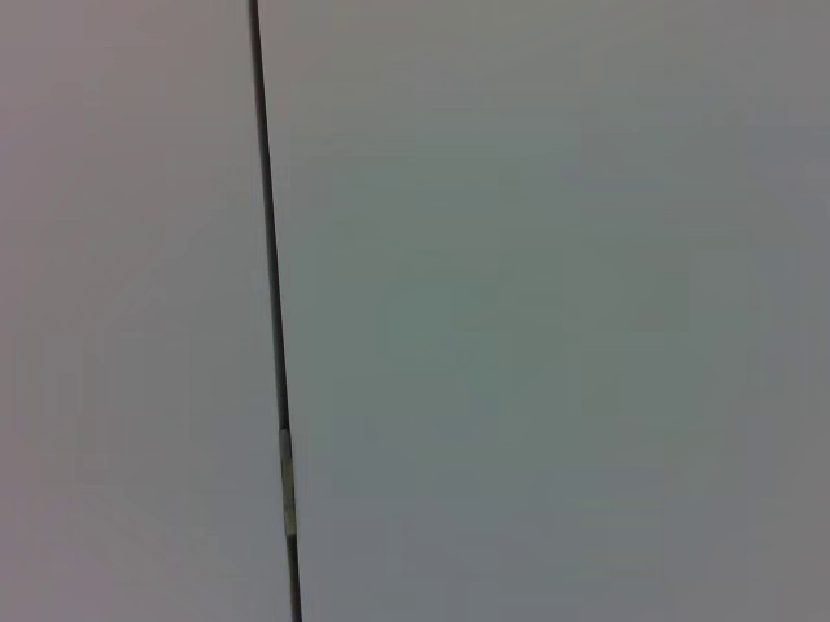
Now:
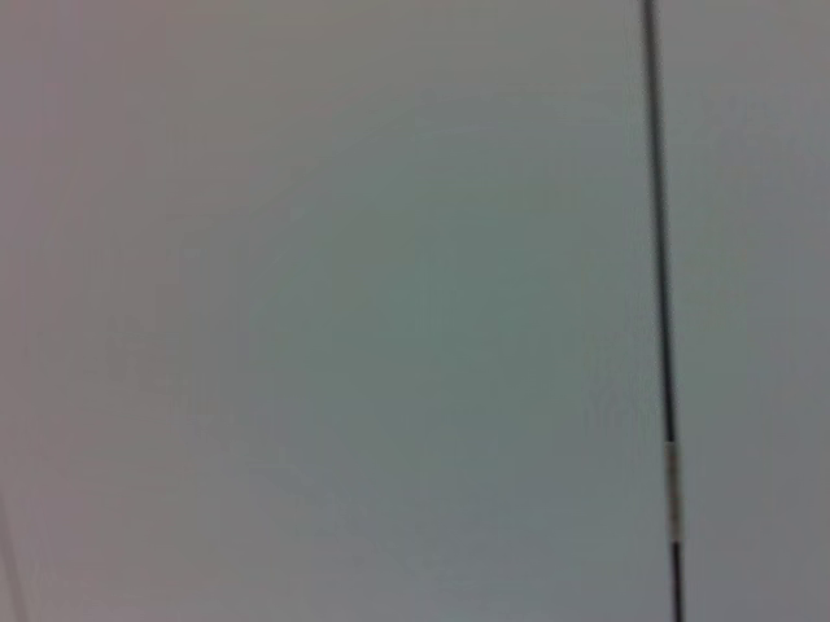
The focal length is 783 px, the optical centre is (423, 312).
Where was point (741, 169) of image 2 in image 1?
[342, 149]
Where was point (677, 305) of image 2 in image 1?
[292, 285]
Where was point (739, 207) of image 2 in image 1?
[342, 187]
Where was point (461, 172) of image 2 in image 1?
[57, 141]
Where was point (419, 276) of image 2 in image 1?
[11, 256]
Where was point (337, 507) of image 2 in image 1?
out of view
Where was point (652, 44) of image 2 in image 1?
[255, 22]
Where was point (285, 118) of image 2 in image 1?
out of view
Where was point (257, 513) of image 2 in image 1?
out of view
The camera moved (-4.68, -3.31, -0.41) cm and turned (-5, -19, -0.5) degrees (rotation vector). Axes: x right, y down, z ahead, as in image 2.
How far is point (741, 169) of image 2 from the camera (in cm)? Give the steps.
Same point in image 1: (342, 149)
Lens distortion: small
With the camera's turn undone = (342, 149) rotated by (5, 19, 0.5) degrees = (608, 72)
Parallax in x = 608 - 741 = -133 px
Pixels from centre = 608 - 423 = 185 px
Depth = (focal length × move right - pixels from centre × move ahead) / parallax = (783 × (-4.68) - 185 × (-0.41)) / (-133) = (-3664.44 - (-75.85)) / (-133) = -3588.59 / (-133) = 27.0 cm
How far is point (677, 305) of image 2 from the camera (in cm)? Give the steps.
Same point in image 1: (292, 285)
Lens distortion: small
With the camera's turn undone = (292, 285) rotated by (5, 19, 0.5) degrees = (555, 216)
Parallax in x = 555 - 677 = -122 px
Pixels from centre = 555 - 423 = 132 px
Depth = (focal length × move right - pixels from centre × move ahead) / parallax = (783 × (-4.68) - 132 × (-0.41)) / (-122) = (-3664.44 - (-54.12)) / (-122) = -3610.32 / (-122) = 29.6 cm
